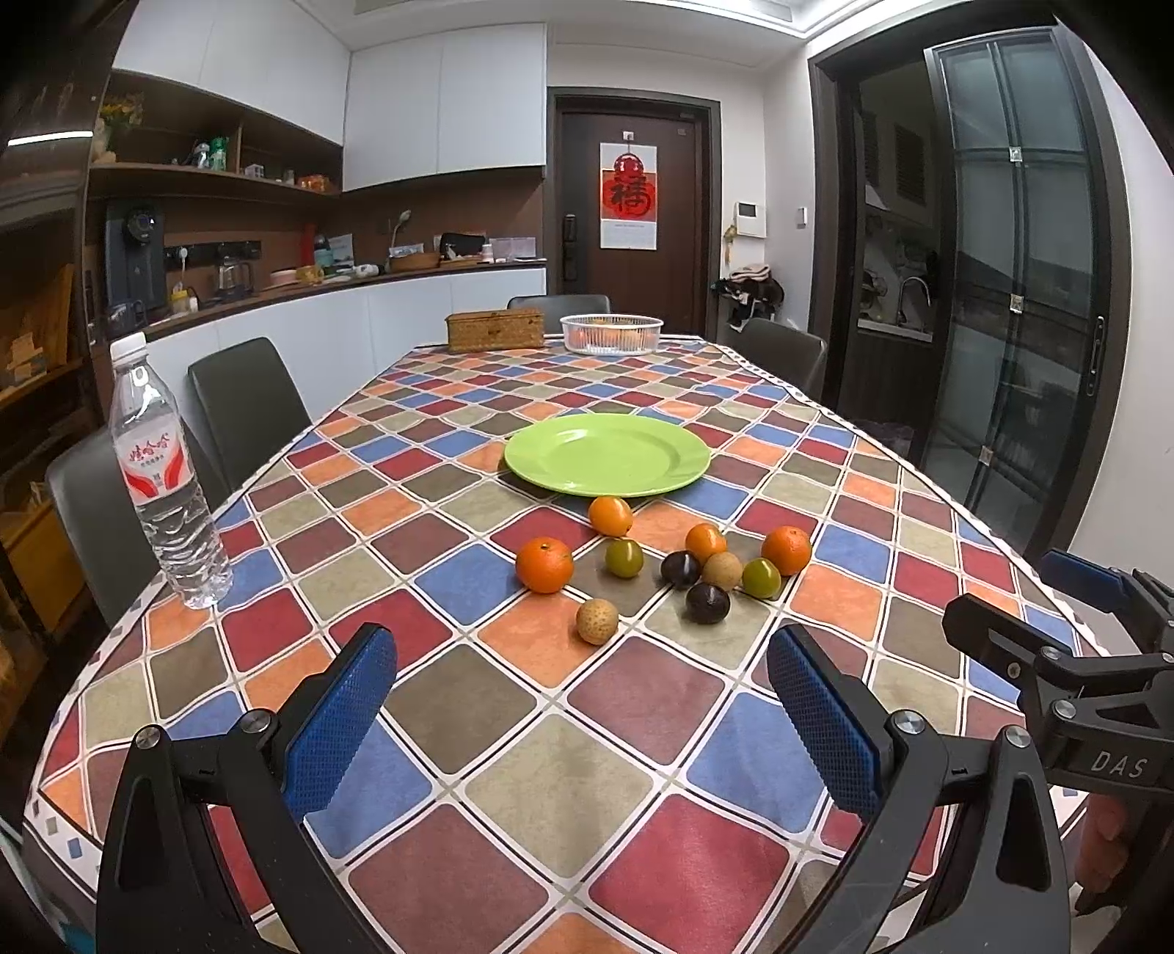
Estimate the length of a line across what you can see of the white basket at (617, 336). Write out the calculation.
Real span ≈ 23.6 cm
Edges: (563, 335), (659, 335)
Span in pixels = 659 - 563 = 96 px
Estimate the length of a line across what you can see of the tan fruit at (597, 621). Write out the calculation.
Real span ≈ 2.8 cm
Edges: (597, 599), (597, 645)
Span in pixels = 645 - 599 = 46 px
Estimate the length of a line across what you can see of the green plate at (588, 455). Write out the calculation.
Real span ≈ 22.0 cm
Edges: (504, 454), (709, 454)
Span in pixels = 709 - 504 = 205 px
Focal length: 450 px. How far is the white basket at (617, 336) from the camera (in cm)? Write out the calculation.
Distance from the camera = focal length × real span / span in pixels = 450 × 23.6 / 96 = 110.6 cm
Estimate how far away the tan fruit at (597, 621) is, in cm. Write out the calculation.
Distance from the camera = focal length × real span / span in pixels = 450 × 2.8 / 46 = 27.4 cm
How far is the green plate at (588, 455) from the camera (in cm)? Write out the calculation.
Distance from the camera = focal length × real span / span in pixels = 450 × 22.0 / 205 = 48.3 cm
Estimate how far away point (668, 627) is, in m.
0.279
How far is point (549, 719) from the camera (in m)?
0.219
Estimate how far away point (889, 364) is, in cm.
197.1
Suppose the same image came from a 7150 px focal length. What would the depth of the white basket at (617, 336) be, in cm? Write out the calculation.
Distance from the camera = focal length × real span / span in pixels = 7150 × 23.6 / 96 = 1757.7 cm
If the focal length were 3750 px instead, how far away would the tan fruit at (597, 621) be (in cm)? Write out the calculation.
Distance from the camera = focal length × real span / span in pixels = 3750 × 2.8 / 46 = 228.3 cm
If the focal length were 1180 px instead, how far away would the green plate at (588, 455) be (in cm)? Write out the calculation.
Distance from the camera = focal length × real span / span in pixels = 1180 × 22.0 / 205 = 126.6 cm
